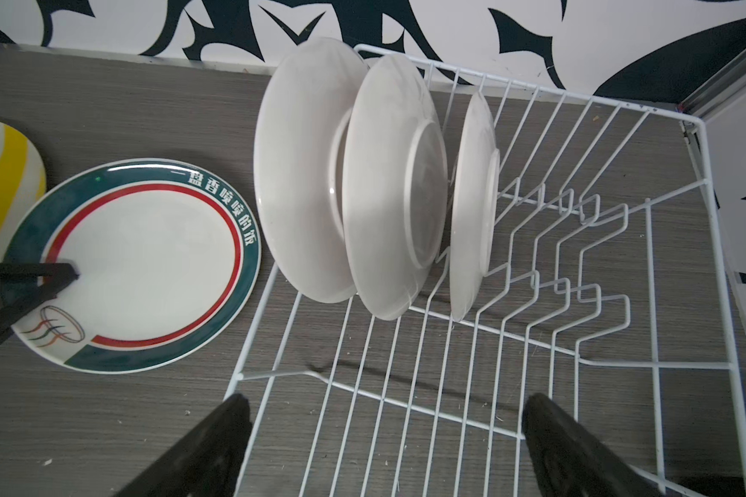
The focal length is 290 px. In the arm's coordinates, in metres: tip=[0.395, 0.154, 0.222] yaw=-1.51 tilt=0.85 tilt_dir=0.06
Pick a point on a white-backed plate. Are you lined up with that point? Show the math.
White-backed plate: at (318, 78)
Spot straight below the gripper: (397, 383)
Gap right in the picture ≈ -0.056 m
Gap up in the picture ≈ 0.177 m
Picture right, in the arm's axes = (cos(yaw), sin(yaw)) = (cos(-1.51), sin(-1.51)) = (0.061, -0.998)
Picture up, in the arm's axes = (-sin(yaw), cos(yaw)) = (0.998, 0.061)
Move = gap right × picture right + gap up × picture up = -0.056 × (0.061, -0.998) + 0.177 × (0.998, 0.061) = (0.173, 0.067) m
New position = tip + move = (0.395, 0.154) + (0.173, 0.067) = (0.568, 0.221) m
Distance to move = √(0.173² + 0.067²) = 0.186 m
Lined up (within 0.02 m)? 0.186 ≥ 0.02, so no
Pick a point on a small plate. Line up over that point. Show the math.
Small plate: at (152, 227)
Spot straight below the gripper: (397, 383)
Gap right in the picture ≈ -0.279 m
Gap up in the picture ≈ 0.148 m
Picture right, in the arm's axes = (cos(yaw), sin(yaw)) = (cos(-1.51), sin(-1.51)) = (0.061, -0.998)
Picture up, in the arm's axes = (-sin(yaw), cos(yaw)) = (0.998, 0.061)
Move = gap right × picture right + gap up × picture up = -0.279 × (0.061, -0.998) + 0.148 × (0.998, 0.061) = (0.131, 0.287) m
New position = tip + move = (0.395, 0.154) + (0.131, 0.287) = (0.526, 0.441) m
Distance to move = √(0.131² + 0.287²) = 0.315 m
Already lined up (within 0.02 m)? 0.315 ≥ 0.02, so no
